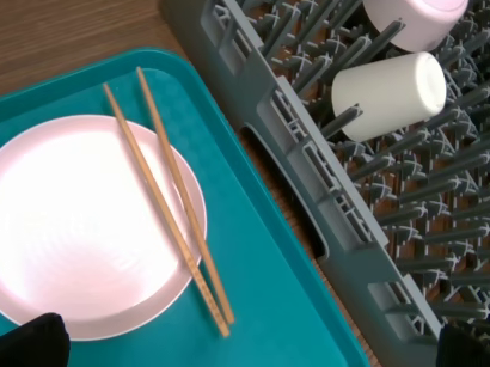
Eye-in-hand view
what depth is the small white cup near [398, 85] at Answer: 33.5 cm
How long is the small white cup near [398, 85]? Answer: 10.1 cm
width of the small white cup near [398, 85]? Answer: 6.3 cm
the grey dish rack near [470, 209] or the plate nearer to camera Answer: the plate
